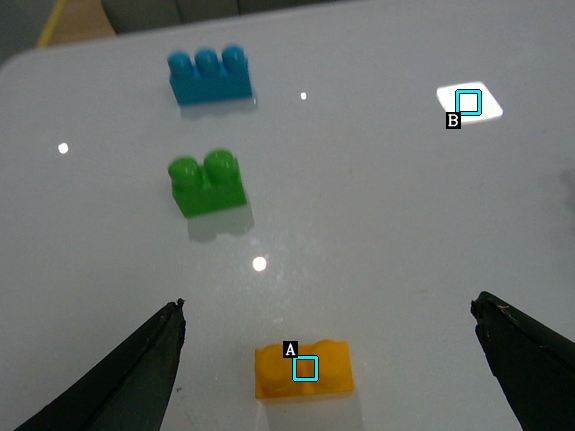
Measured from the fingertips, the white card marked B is 0.42 meters away.
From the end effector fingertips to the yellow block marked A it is 0.14 meters.
